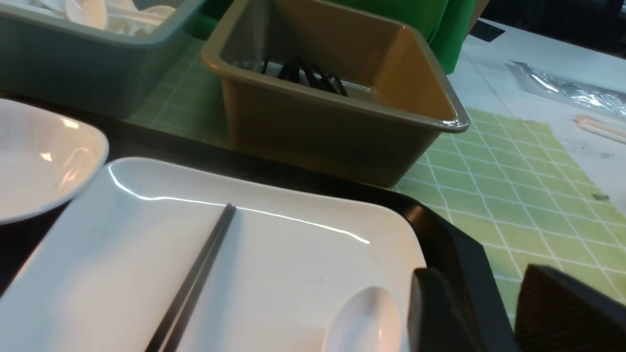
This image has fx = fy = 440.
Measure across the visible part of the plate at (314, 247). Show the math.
True size: about 24.6 cm
Edge pixels: (32, 254), (422, 254)
Apparent size = 422 - 32 = 390 px
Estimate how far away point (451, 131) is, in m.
0.36
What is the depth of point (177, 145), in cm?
37.9
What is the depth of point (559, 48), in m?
1.24
